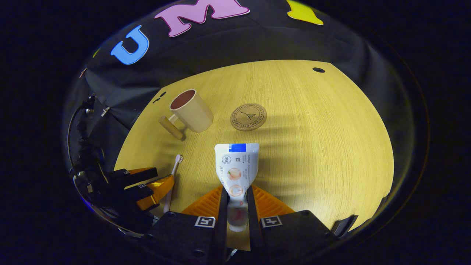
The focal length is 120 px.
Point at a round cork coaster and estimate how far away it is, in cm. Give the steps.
Position in the image: (249, 114)
Opposite edges: (230, 117), (266, 117)
Span in pixels = 266 − 230 = 36 px
Actual span ≈ 8.8 cm
Depth = focal length × actual span ÷ span in pixels = 120 × 8.8 ÷ 36 = 29.3 cm
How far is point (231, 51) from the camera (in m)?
0.414
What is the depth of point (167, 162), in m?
0.281
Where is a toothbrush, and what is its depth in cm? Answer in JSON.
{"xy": [179, 158], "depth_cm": 25.9}
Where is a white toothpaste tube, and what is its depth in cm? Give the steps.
Position in the image: (236, 155)
Opposite edges: (217, 175), (256, 174)
Span in pixels = √((256 − 217)² + (175 − 174)²) = 39 px
Actual span ≈ 4.3 cm
Depth = focal length × actual span ÷ span in pixels = 120 × 4.3 ÷ 39 = 13.2 cm
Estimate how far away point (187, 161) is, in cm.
26.4
